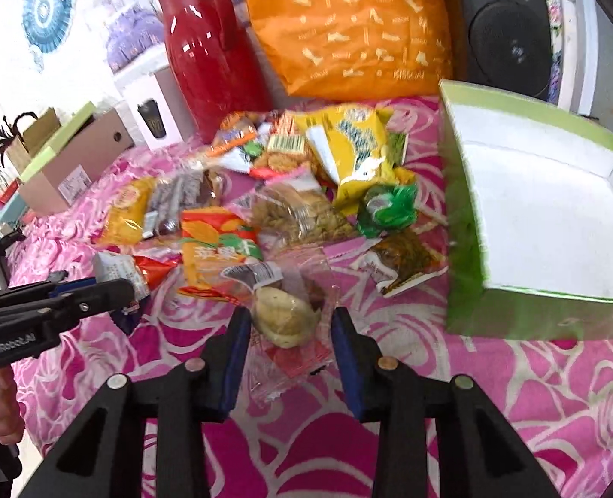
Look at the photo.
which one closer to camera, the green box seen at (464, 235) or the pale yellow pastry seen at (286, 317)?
Going with the pale yellow pastry.
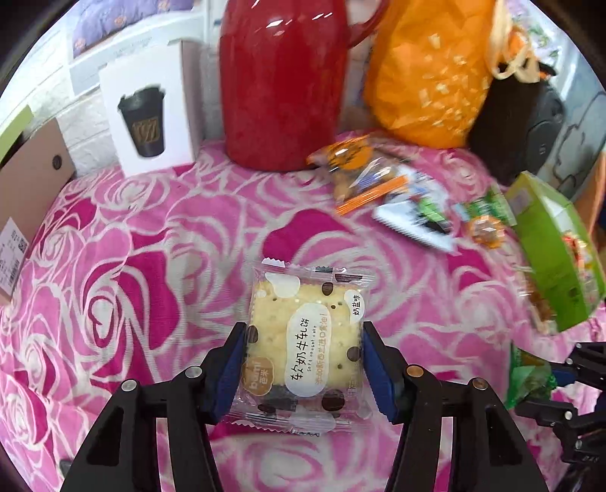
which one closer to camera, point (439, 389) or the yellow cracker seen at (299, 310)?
Going with point (439, 389).
